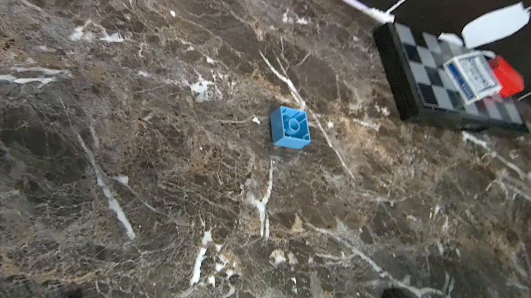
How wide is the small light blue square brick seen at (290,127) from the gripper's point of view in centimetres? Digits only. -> 3.9
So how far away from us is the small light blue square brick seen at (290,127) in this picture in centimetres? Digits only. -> 30.2
